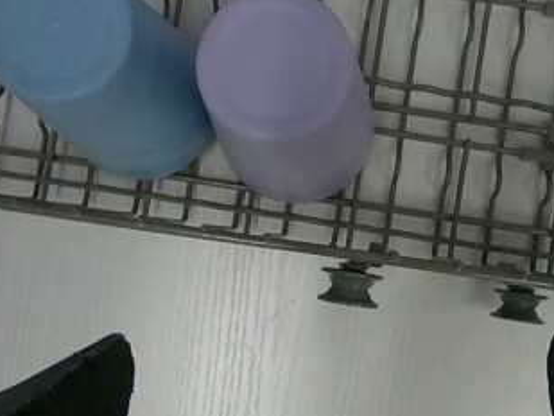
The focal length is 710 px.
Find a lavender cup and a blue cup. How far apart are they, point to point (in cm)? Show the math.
Lavender cup: at (285, 90), depth ~ 26.6 cm
Blue cup: at (90, 60), depth ~ 26.5 cm
Offset across the image ~ 7.5 cm
Depth offset = 26.6 - 26.5 = 0.1 cm
Distance = sqrt(offset across the image**2 + depth offset**2) = sqrt(7.5**2 + 0.1**2) = 7.5 cm
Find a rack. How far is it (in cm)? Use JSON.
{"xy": [531, 133], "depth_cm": 40.4}
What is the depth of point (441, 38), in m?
0.402
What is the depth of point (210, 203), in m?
0.398
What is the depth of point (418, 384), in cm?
40.9
